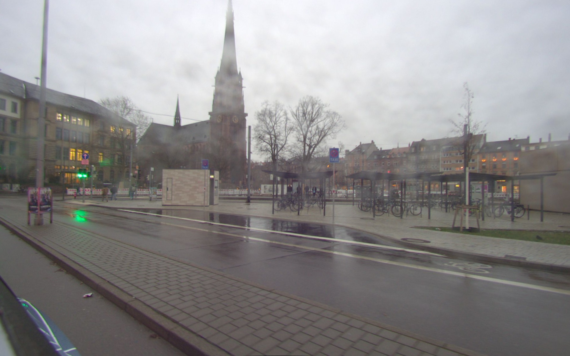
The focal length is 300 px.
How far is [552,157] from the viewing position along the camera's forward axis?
834 inches

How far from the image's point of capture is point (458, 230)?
11.9m

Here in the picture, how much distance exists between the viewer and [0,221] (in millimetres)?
11461

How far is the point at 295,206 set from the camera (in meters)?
19.3

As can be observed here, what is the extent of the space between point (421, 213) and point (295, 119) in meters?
49.4

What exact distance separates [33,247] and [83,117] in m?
83.5

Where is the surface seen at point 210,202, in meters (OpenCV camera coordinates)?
(-5.65, 1.99, 23.87)

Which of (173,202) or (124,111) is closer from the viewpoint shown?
(173,202)

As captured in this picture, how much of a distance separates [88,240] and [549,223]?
2012 cm

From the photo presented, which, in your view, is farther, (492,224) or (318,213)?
(318,213)

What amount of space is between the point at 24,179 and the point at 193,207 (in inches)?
2137

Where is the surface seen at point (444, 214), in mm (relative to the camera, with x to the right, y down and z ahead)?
(10646, 2356, 19198)

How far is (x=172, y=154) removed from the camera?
7299 cm

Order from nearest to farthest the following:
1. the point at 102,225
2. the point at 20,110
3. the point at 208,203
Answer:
the point at 102,225 < the point at 208,203 < the point at 20,110

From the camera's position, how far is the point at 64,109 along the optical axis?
231 ft

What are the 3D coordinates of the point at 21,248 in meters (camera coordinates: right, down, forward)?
(-6.16, 1.65, 7.05)

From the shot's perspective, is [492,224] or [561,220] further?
[561,220]

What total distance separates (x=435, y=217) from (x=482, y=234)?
6976 mm

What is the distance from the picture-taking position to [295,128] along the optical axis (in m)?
61.3

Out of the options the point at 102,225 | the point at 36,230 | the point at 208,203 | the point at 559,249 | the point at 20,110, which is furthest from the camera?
the point at 20,110

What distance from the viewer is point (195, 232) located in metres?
22.5

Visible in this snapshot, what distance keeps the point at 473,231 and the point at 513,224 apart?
17.6 ft

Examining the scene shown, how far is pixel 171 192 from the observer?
2297 centimetres
